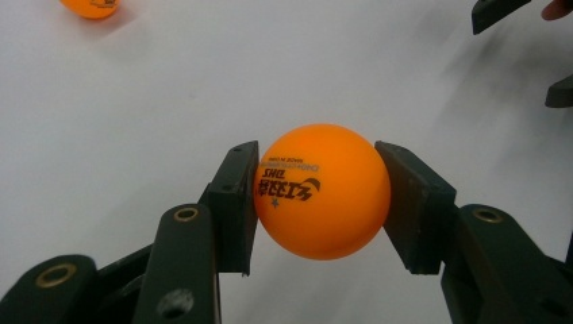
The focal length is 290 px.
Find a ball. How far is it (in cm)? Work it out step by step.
Pixel: (322, 189)
Edge pixels: (254, 192), (389, 192)
Apparent size = 389 - 254 = 135 px
Actual size ≈ 4.1 cm
Distance from the camera = focal length * actual size / apparent size = 290 * 4.1 / 135 = 8.8 cm
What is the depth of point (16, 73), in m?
0.182
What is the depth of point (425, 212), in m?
0.075
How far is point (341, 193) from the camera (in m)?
0.080
